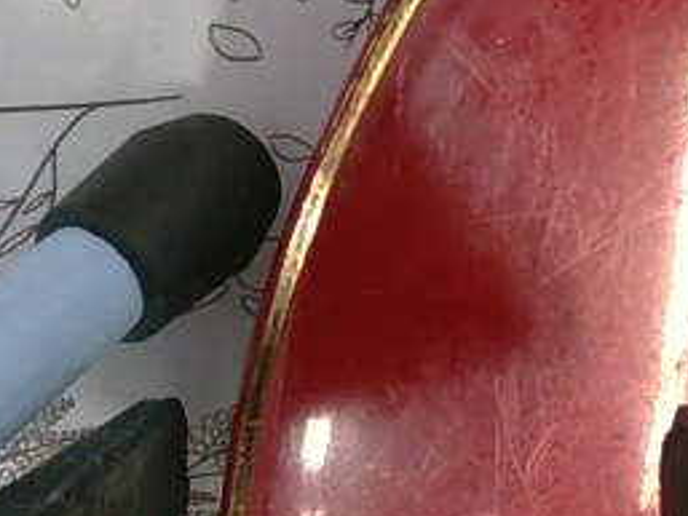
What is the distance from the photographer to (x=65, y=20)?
5.43 inches

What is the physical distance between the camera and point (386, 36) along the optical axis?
0.455ft

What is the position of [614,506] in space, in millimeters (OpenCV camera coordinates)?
(43, 39, 177)

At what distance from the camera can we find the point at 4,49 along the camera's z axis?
137mm

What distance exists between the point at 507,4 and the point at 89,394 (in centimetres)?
7.4

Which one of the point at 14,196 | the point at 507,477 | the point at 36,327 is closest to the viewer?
the point at 36,327

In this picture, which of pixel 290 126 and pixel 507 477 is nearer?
pixel 290 126

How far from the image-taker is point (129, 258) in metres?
0.122

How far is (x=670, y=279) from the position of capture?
167mm

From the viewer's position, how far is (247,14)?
0.143 m

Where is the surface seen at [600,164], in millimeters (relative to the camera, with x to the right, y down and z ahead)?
(36, -13, 158)

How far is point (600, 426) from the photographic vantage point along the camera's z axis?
0.564 ft

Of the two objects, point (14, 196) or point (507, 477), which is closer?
point (14, 196)

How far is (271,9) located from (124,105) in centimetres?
2.1

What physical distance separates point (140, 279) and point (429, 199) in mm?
46

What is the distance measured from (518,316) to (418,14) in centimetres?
4.6

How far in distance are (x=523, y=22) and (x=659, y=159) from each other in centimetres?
3.0

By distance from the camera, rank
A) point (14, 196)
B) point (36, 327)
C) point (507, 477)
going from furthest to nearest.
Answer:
point (507, 477)
point (14, 196)
point (36, 327)

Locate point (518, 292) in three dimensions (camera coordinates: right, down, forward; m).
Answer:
(0.025, 0.005, 0.161)

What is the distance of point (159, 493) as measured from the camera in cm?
13.4

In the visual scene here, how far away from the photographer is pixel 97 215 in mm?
123

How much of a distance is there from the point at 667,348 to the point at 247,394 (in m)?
0.068
